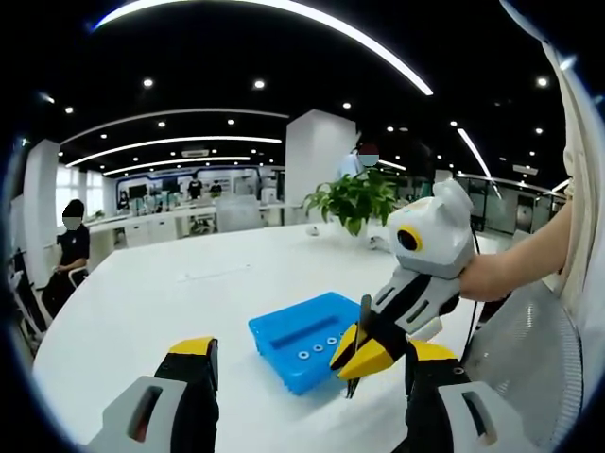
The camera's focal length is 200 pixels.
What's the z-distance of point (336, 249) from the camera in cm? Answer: 80.3 cm
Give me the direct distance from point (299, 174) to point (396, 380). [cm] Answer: 374.0 cm
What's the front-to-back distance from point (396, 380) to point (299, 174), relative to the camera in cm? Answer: 338.6 cm
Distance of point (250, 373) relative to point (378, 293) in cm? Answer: 19.9 cm
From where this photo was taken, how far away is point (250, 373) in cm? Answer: 22.4 cm
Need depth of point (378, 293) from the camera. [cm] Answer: 19.8 cm
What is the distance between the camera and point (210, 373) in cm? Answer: 7.0 cm
